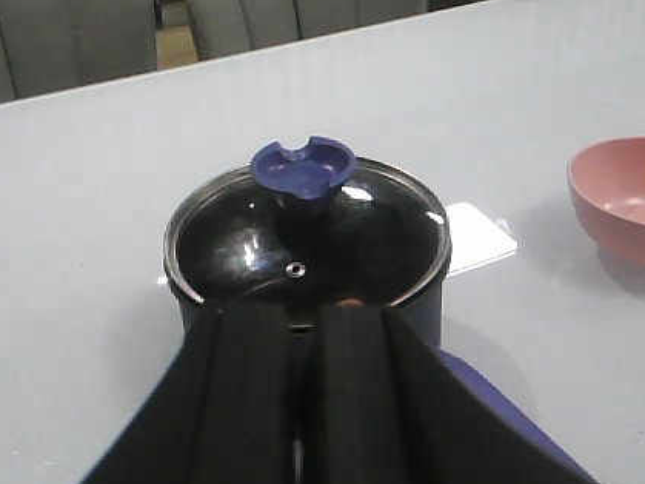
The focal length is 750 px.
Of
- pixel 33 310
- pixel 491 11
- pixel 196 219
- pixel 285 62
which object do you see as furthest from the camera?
pixel 491 11

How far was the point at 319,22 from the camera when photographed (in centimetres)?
144.7

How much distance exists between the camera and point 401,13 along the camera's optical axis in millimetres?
1425

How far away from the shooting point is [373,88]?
85.3 centimetres

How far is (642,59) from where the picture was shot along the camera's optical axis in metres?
0.879

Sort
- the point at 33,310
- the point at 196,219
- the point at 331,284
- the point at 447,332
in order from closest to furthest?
the point at 331,284, the point at 196,219, the point at 447,332, the point at 33,310

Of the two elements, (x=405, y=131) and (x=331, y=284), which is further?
(x=405, y=131)

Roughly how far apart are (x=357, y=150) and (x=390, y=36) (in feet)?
1.085

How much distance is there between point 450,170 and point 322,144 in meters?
0.276

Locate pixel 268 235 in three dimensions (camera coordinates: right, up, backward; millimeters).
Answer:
(-31, 4, -427)

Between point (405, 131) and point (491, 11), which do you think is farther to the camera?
point (491, 11)

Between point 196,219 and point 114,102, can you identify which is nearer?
point 196,219

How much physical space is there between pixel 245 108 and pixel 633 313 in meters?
0.470

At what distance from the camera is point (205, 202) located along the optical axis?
0.475 m

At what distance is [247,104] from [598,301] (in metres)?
0.455

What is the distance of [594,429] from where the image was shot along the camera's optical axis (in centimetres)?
43.7

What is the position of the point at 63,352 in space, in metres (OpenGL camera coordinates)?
(-0.173, -0.073, -0.513)

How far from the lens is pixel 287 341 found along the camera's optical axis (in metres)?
0.101

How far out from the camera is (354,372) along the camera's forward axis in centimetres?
9.5

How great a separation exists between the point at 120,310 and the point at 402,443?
48.6 cm

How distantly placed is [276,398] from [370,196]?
37.8 cm

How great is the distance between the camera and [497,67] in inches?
34.84

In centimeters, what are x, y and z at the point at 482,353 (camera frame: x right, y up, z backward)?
(10.2, -7.0, -49.1)
